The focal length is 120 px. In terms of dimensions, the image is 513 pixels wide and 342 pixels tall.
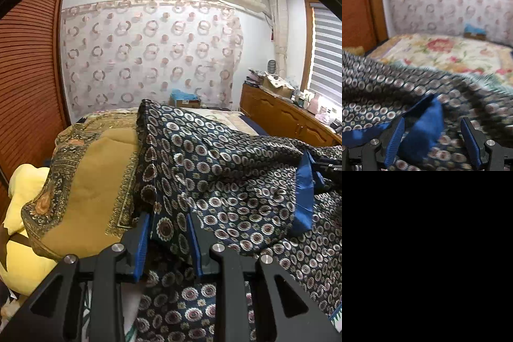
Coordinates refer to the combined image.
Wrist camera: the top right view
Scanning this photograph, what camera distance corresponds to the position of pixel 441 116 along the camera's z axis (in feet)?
0.532

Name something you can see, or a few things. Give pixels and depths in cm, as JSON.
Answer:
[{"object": "floral bedspread", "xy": [455, 54], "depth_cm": 94.8}]

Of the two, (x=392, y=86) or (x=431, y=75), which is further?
(x=431, y=75)

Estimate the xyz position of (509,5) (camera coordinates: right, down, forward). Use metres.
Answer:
(1.212, -1.213, 1.174)

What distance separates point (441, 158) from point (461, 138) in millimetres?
42

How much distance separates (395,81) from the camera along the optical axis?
0.698ft

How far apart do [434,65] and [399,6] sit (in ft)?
5.408

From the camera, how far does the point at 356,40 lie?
3.131 feet

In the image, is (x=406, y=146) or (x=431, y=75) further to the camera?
(x=431, y=75)

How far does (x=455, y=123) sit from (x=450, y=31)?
1917 mm

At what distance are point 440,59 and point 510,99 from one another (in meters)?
0.750

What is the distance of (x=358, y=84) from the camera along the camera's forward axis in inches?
8.43

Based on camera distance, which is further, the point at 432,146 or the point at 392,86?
the point at 392,86

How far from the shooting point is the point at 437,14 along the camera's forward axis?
5.517 ft

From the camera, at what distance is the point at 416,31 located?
197.0cm

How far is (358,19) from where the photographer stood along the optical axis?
0.895 m

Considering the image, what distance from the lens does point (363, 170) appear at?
0.046 metres

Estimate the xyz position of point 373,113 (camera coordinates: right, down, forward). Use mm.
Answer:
(-101, 52, 204)
